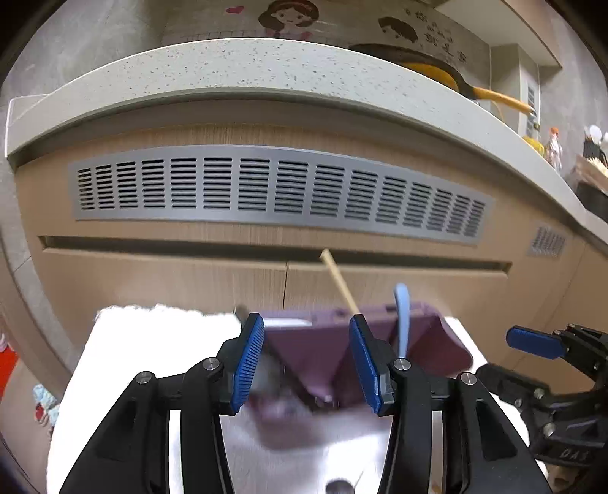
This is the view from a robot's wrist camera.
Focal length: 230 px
Q: Give me the range from the camera to the point at <162, 303>.
A: 28.3 cm
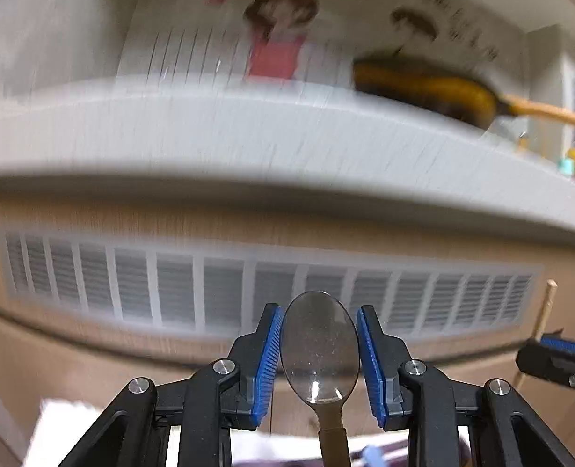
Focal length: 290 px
Q: Give me the range from the camera to the point at <496, 46>.
A: 66.1 cm
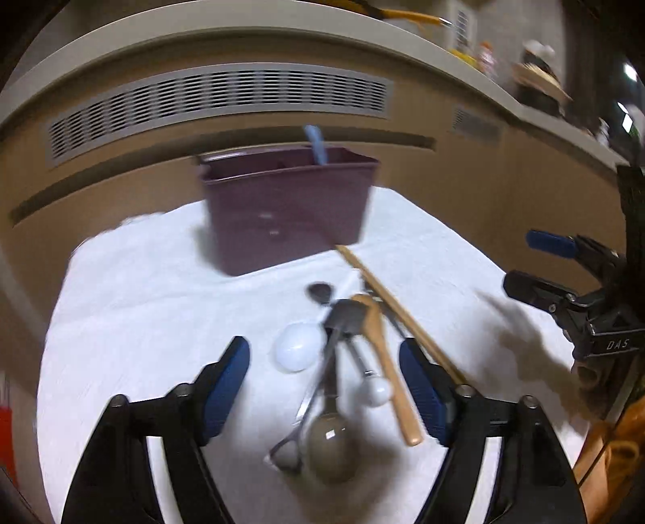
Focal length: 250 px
Q: Give me the range from the camera to the point at <149, 159>.
A: 27.0 cm
